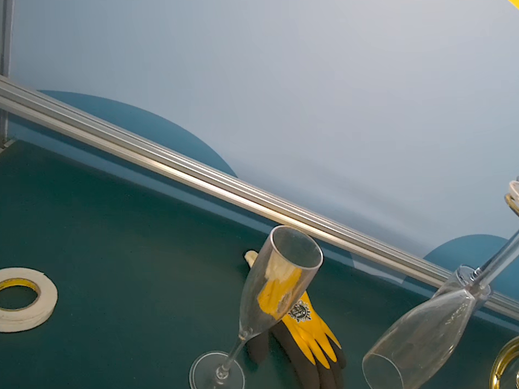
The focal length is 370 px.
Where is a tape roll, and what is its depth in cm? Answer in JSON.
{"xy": [12, 300], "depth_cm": 38.4}
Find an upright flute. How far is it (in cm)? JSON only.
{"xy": [275, 299], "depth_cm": 34.3}
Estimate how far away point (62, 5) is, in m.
0.475
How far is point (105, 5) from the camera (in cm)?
47.7
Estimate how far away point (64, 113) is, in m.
0.516
